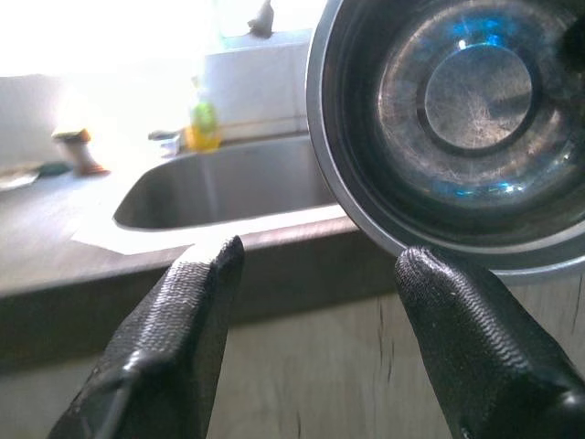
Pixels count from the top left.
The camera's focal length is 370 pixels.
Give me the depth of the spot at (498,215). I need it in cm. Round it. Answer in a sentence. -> Its depth is about 18 centimetres.
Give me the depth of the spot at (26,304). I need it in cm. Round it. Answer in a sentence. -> Its depth is about 33 centimetres.
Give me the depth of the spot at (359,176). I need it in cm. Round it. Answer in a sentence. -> Its depth is about 19 centimetres.
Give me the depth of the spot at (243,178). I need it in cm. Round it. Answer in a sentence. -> Its depth is about 84 centimetres.
